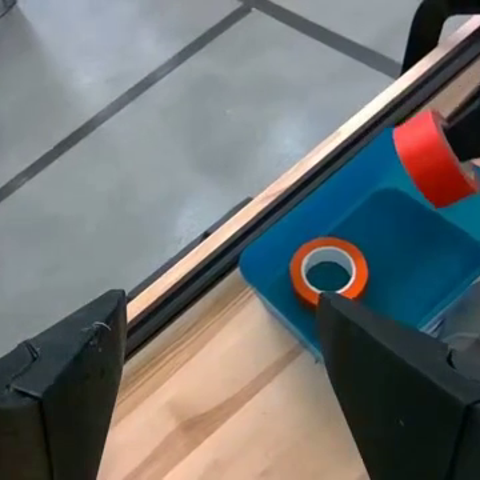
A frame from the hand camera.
Tell me the along-axis distance from the gripper's tips to the blue plastic bin at pixel 382,227. (Unit: millimeters)
Approximately 270 millimetres.
Is the blue plastic bin at pixel 382,227 positioned to the left or right of the gripper in this frame?
Pretty sure it's right.
